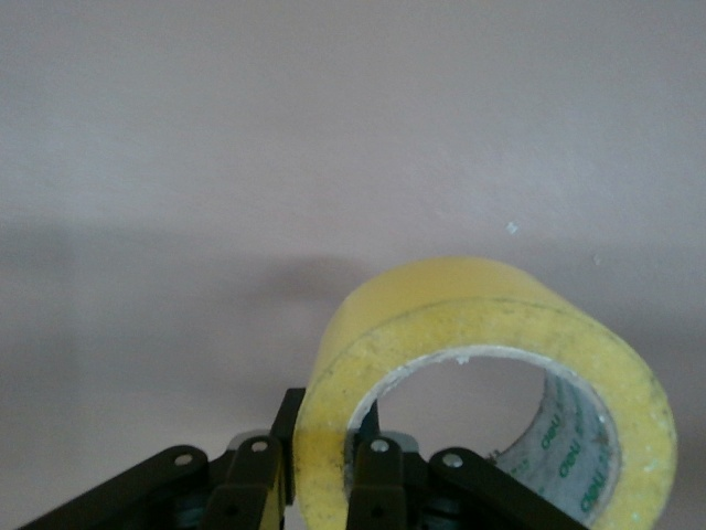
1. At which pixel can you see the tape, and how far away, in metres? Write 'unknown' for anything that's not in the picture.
484,320, 0.115 m
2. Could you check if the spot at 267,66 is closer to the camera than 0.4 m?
Yes
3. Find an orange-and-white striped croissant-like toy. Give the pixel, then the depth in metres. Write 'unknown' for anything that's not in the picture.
unknown
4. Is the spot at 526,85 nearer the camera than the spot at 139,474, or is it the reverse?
spot at 139,474
